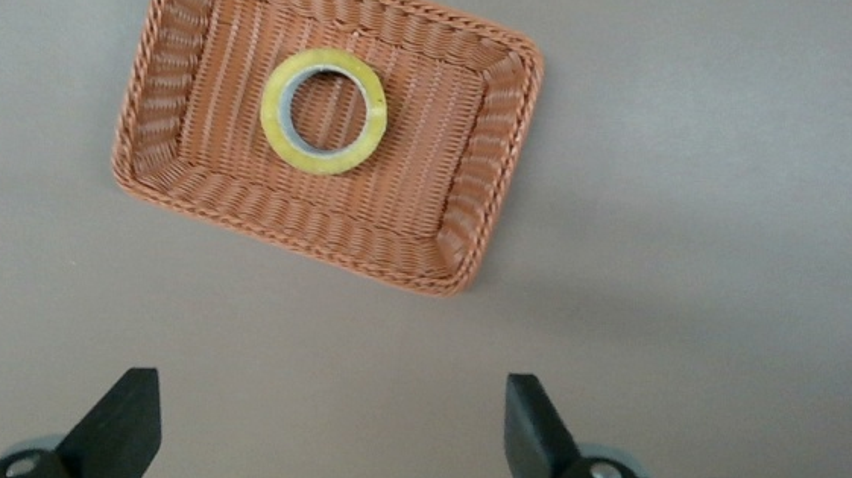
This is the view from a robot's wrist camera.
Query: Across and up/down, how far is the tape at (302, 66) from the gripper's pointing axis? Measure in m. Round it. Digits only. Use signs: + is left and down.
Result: [0.05, -0.13]
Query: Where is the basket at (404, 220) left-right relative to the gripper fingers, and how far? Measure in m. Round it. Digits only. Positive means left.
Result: -0.04
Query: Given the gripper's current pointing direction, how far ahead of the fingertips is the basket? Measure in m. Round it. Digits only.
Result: 0.42
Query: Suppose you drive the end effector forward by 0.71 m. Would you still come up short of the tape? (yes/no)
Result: No.
